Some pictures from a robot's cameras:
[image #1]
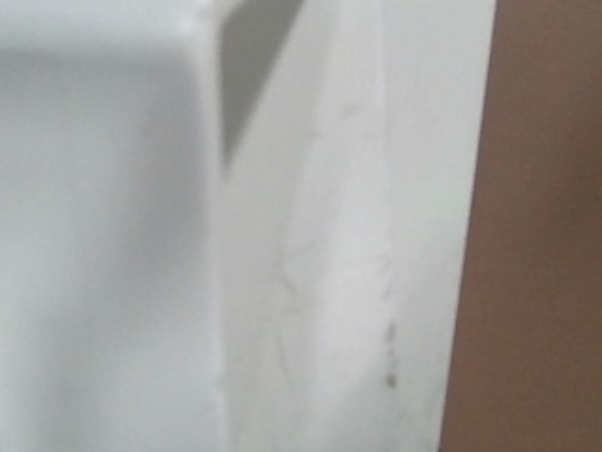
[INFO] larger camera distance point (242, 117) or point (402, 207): Point (402, 207)
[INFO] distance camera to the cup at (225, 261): 6.0 cm
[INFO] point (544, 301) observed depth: 53.8 cm
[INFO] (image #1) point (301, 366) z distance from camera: 8.6 cm
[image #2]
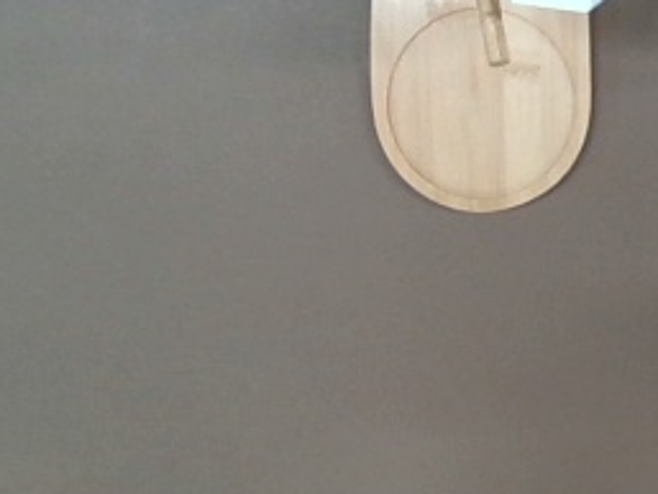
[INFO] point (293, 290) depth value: 67.6 cm
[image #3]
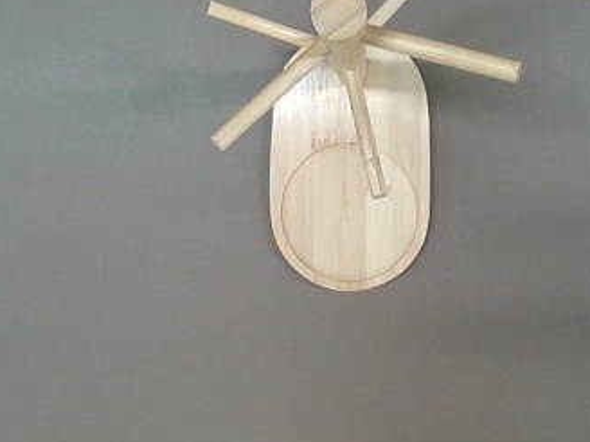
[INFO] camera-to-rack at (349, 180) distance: 60.1 cm
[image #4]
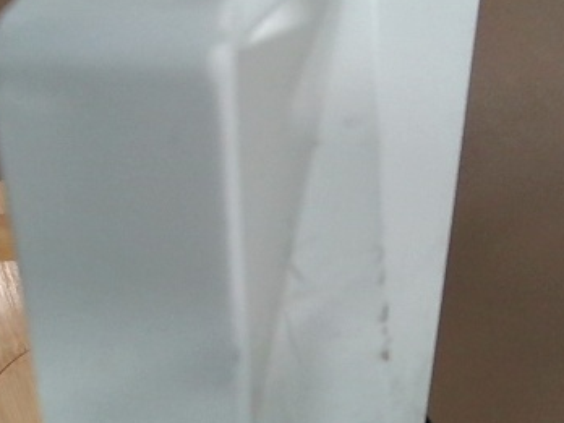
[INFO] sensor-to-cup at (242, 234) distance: 6.1 cm
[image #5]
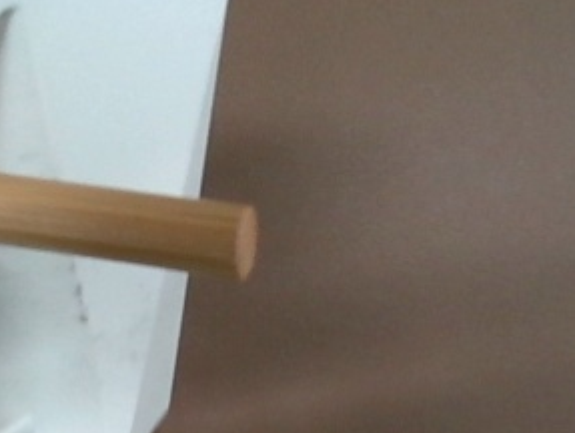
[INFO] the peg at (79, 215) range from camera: 10.0 cm
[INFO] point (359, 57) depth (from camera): 41.2 cm
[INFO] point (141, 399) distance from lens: 15.4 cm
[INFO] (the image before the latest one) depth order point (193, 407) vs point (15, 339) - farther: Point (15, 339)
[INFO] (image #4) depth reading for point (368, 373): 9.5 cm
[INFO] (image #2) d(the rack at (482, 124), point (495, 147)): 1.7 cm
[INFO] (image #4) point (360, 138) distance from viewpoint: 7.9 cm
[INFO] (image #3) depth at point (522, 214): 60.0 cm
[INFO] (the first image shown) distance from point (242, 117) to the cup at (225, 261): 1.2 cm
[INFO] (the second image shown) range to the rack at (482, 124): 61.8 cm
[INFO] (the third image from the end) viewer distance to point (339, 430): 64.0 cm
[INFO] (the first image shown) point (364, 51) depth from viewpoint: 7.4 cm
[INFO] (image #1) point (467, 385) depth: 52.0 cm
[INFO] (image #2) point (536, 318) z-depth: 64.6 cm
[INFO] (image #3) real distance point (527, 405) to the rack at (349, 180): 26.5 cm
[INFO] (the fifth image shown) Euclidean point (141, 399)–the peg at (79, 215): 6.5 cm
